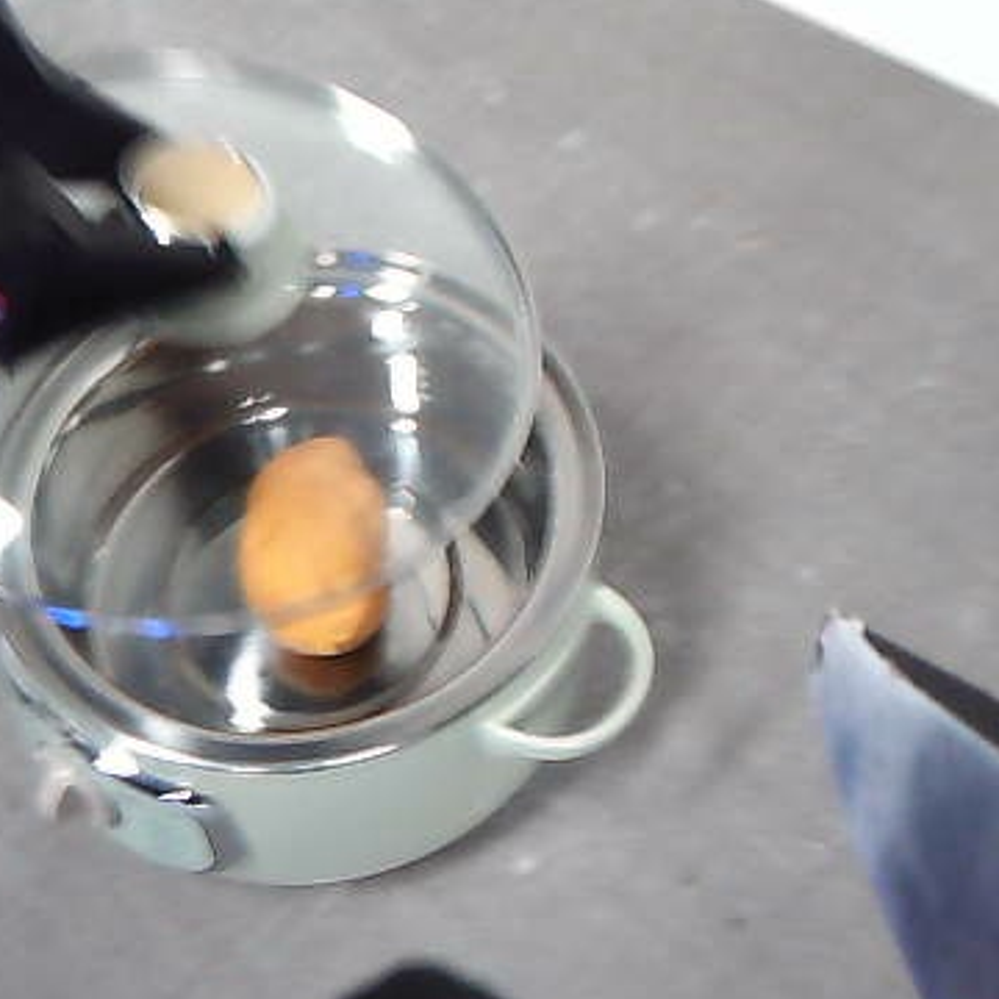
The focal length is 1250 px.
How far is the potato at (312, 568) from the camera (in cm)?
52.7
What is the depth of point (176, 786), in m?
0.421
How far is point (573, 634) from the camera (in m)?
0.447
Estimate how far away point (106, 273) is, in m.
0.365
